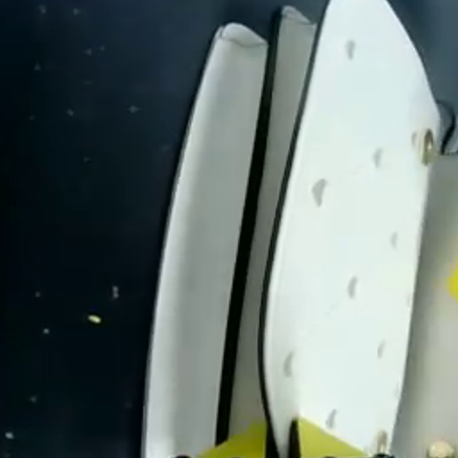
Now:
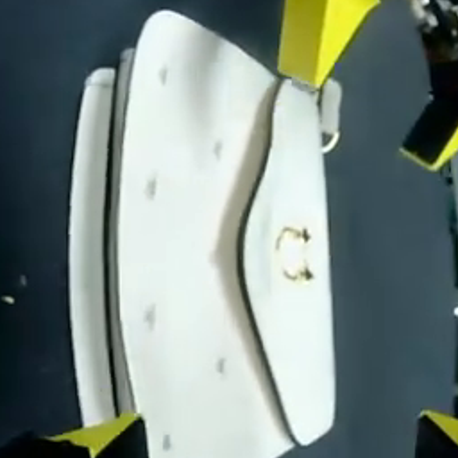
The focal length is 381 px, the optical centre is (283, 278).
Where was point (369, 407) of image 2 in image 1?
hidden
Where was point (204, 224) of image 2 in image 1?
[368, 250]
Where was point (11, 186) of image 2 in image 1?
[101, 158]
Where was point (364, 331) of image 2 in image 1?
hidden
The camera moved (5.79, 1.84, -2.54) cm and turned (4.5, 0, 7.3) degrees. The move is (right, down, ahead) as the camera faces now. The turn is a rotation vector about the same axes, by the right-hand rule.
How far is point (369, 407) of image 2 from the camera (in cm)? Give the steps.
In image 1: hidden, so can't triangulate
Estimated depth: about 32.9 cm
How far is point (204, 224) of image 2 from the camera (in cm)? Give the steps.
In image 1: (368, 250)
Lens distortion: small
Without the rotation = (368, 250) rotated by (-4.5, 0, -7.3) degrees = (365, 269)
Parallax in x = 365 - 204 = 161 px
Pixels from centre = 365 - 283 = 82 px
Depth = (focal length * move right - pixels from centre * move ahead) / parallax = (381 * 5.79 - 82 * (-2.54)) / 161 = (2205.99 - (-208.28)) / 161 = 2414.27 / 161 = 15.0 cm
